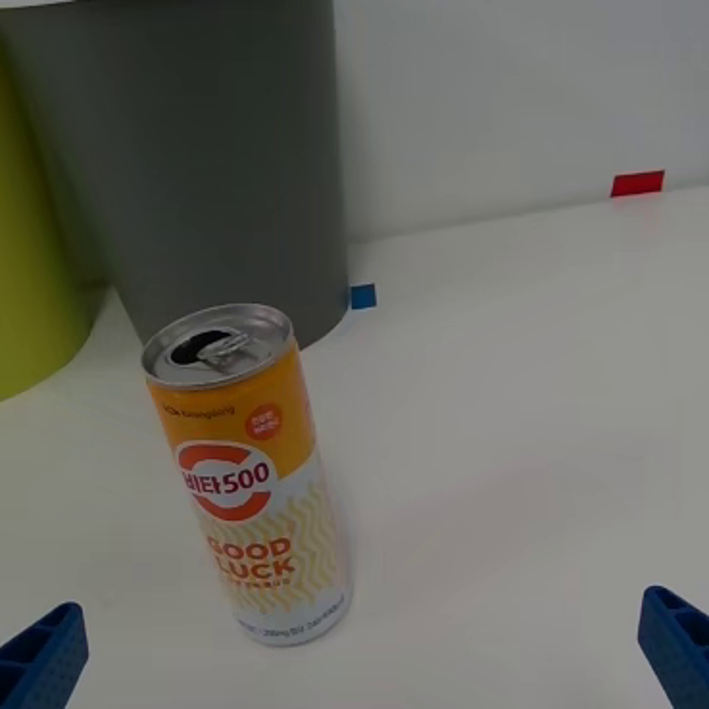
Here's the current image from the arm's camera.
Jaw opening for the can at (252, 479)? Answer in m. Somewhere near 0.047 meters.
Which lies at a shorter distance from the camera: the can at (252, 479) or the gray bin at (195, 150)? The closer one is the can.
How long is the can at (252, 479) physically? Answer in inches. Estimated 5.4 inches.
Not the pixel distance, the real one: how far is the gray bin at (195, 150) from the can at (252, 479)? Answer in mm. Best guess: 231 millimeters.
